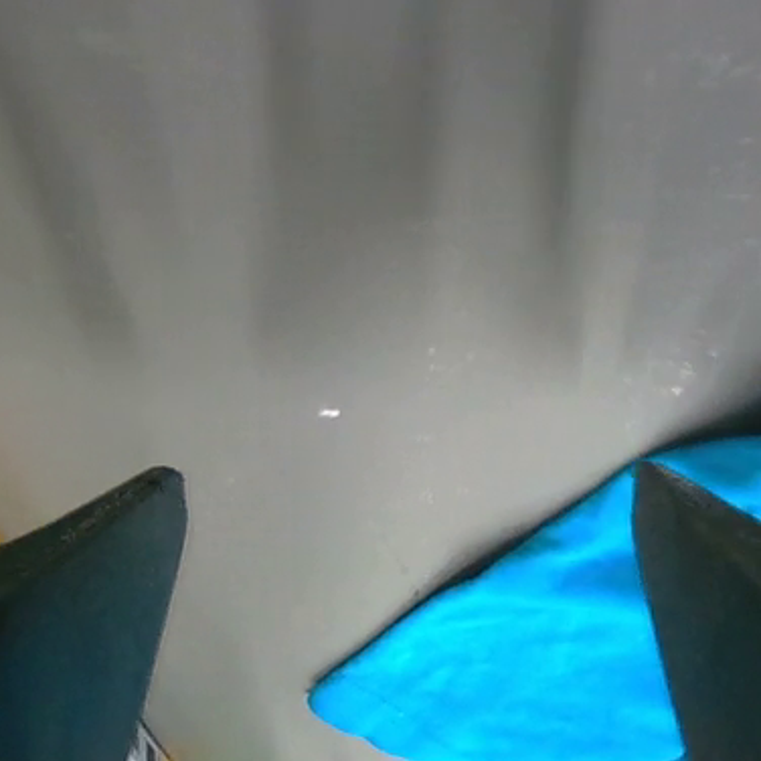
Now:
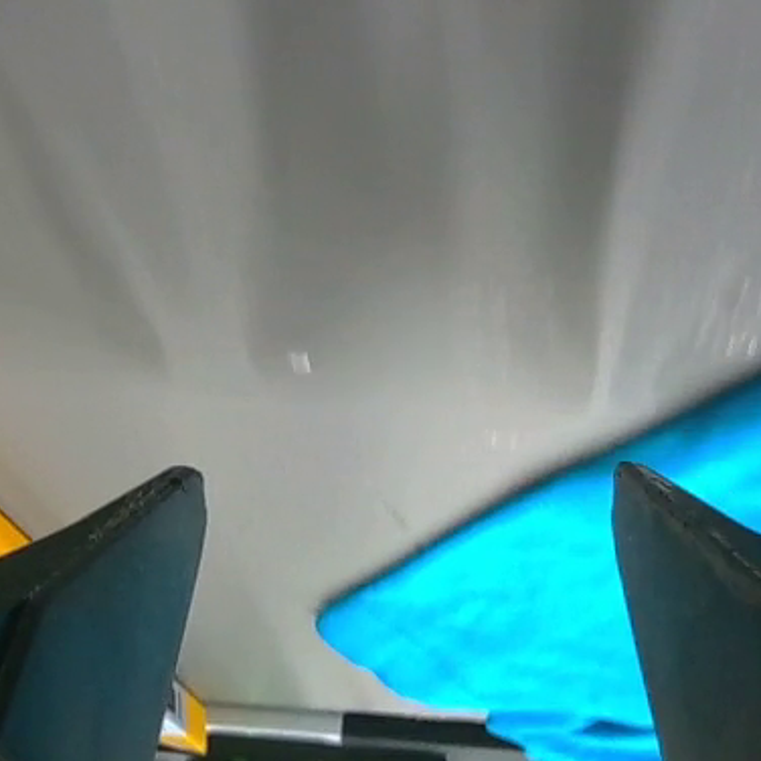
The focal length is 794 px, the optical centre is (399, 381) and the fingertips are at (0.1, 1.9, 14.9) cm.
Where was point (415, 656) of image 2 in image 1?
[399, 721]
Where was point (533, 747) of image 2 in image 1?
out of view
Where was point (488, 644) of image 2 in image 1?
[461, 706]
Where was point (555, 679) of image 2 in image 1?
[526, 736]
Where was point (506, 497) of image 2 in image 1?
[503, 543]
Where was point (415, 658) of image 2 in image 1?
[400, 723]
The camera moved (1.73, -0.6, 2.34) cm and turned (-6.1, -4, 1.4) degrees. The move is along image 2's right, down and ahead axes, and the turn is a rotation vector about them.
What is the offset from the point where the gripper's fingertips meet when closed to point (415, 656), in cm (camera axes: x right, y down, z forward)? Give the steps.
Same point in image 1: (399, 721)
Lens distortion: small
With the camera's turn undone = (399, 721) rotated by (6.1, 4, -1.4) degrees = (461, 625)
Disparity in x = 461 - 415 = 46 px
Pixels from centre = 461 - 399 = 62 px
Depth = (focal length * move right - pixels from centre * move ahead) / disparity = (794 * 1.73 - 62 * 2.34) / 46 = (1373.62 - 145.08) / 46 = 1228.54 / 46 = 26.7 cm
Right of the camera = (x - centre x) * depth / focal length = (415 - 399) * 26.7 / 794 = 0.5 cm
Down from the camera = (y - centre y) * depth / focal length = (656 - 381) * 26.7 / 794 = 9.2 cm
Offset = (right, down, depth) - fingertips = (0.5, 9.2, 26.7) - (0.1, 1.9, 14.9) = (0.4, 7.3, 11.8) cm
If I closed now, would that point be between the fingertips? no
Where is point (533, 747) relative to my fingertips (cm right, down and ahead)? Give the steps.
Same point in image 1: out of view, so can't triangulate
Depth by eye ≈ 30.5 cm
Right of the camera ≈ 5.2 cm
Down from the camera ≈ 14.2 cm
Offset = (right, down, depth) - fingertips = (5.2, 14.2, 30.5) - (0.1, 1.9, 14.9) = (5.1, 12.3, 15.6) cm
If I closed now, would that point be between the fingertips? no
